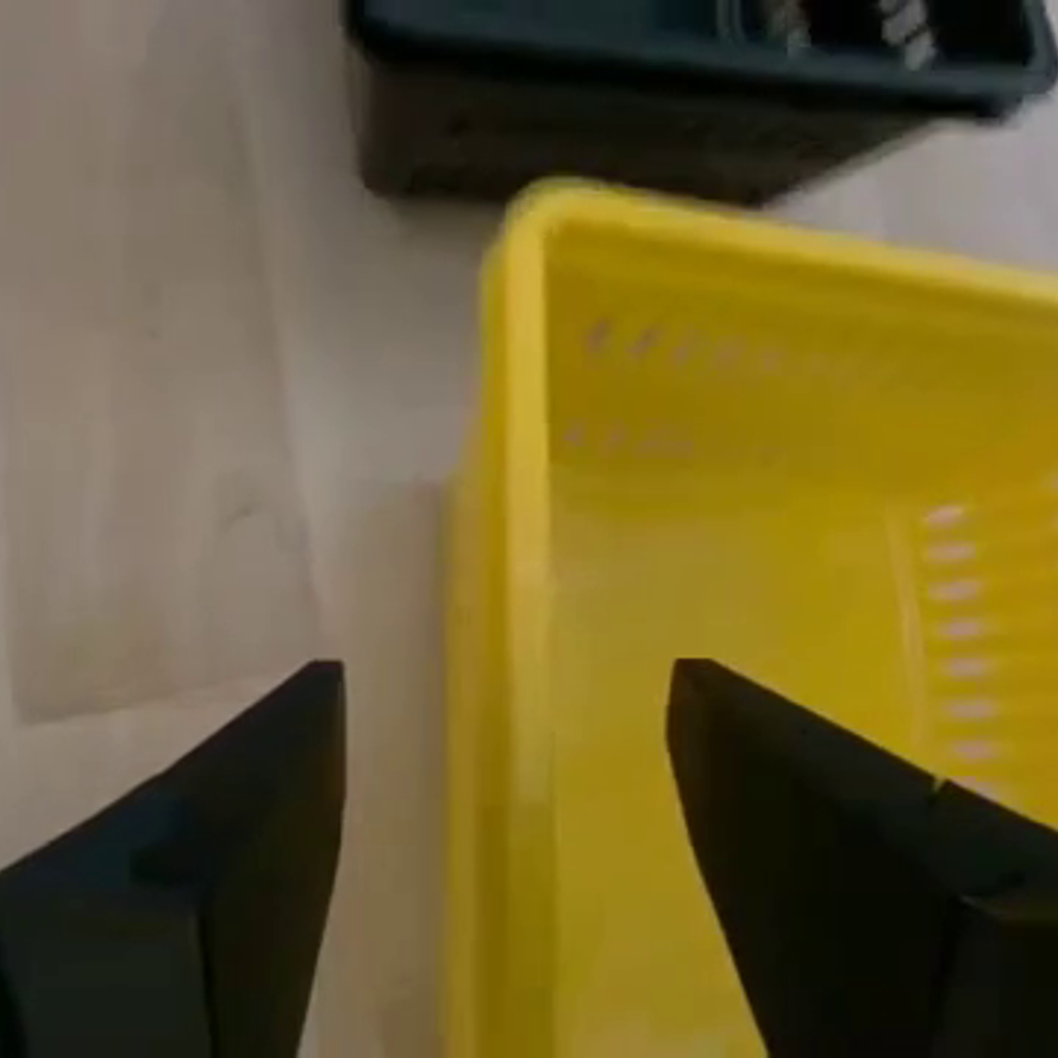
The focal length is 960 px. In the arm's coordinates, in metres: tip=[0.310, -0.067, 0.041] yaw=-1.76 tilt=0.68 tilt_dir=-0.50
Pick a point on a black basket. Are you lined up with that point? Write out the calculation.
Black basket: at (700, 98)
Going straight down, the gripper lands at: (505, 698)
Error right in the picture: about 0.031 m
Error up in the picture: about 0.087 m
Picture right, in the arm's axes = (cos(yaw), sin(yaw)) = (cos(-1.76), sin(-1.76)) = (-0.188, -0.982)
Picture up, in the arm's axes = (-sin(yaw), cos(yaw)) = (0.982, -0.188)
Move = error right * picture right + error up * picture up = 0.031 * (-0.188, -0.982) + 0.087 * (0.982, -0.188) = (0.080, -0.047) m
Target = tip + move = (0.310, -0.067) + (0.080, -0.047) = (0.390, -0.114) m
Distance to move = sqrt(0.080^2 + (-0.047)^2) = 0.093 m
Lined up (within 0.02 m)? 0.093 >= 0.02, so no
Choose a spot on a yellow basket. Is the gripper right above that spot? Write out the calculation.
Yellow basket: at (865, 468)
Going straight down, the gripper lands at: (505, 698)
Error right in the picture: about 0.082 m
Error up in the picture: about 0.047 m
Picture right, in the arm's axes = (cos(yaw), sin(yaw)) = (cos(-1.76), sin(-1.76)) = (-0.188, -0.982)
Picture up, in the arm's axes = (-sin(yaw), cos(yaw)) = (0.982, -0.188)
Move = error right * picture right + error up * picture up = 0.082 * (-0.188, -0.982) + 0.047 * (0.982, -0.188) = (0.031, -0.089) m
Target = tip + move = (0.310, -0.067) + (0.031, -0.089) = (0.341, -0.156) m
Distance to move = sqrt(0.031^2 + (-0.089)^2) = 0.094 m
Lined up (within 0.02 m)? 0.094 >= 0.02, so no
